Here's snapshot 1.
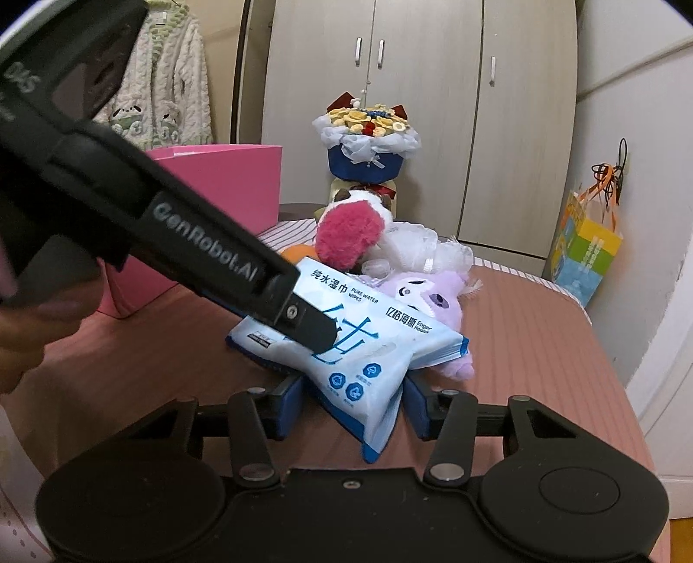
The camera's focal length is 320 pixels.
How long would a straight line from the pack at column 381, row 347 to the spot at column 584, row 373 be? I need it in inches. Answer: 7 in
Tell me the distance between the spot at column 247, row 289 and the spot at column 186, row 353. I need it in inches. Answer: 5 in
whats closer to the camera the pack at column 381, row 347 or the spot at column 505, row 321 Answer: The pack at column 381, row 347
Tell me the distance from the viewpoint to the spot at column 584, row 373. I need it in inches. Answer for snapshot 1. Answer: 8 in
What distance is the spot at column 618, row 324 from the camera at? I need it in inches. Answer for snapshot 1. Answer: 20 in
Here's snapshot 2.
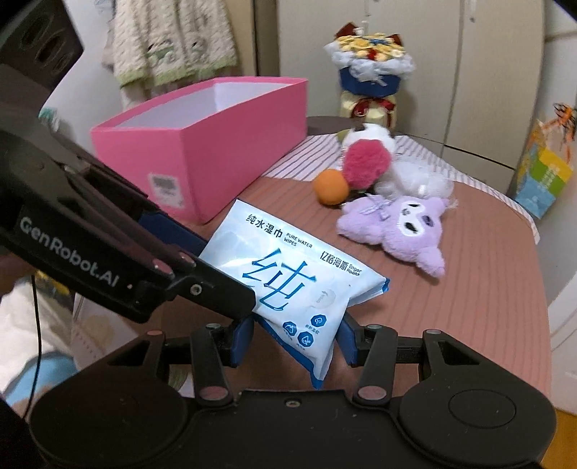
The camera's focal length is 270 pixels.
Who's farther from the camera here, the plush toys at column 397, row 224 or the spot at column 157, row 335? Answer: The plush toys at column 397, row 224
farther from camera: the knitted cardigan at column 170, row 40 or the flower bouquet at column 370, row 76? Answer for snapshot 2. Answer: The knitted cardigan
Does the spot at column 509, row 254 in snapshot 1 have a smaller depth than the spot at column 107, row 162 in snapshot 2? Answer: No
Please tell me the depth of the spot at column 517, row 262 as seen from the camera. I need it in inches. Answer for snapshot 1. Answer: 40 in
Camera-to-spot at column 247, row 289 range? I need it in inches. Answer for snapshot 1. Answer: 3 in
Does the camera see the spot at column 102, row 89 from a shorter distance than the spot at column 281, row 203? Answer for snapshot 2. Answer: No
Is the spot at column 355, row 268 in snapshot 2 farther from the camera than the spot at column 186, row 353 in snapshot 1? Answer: No
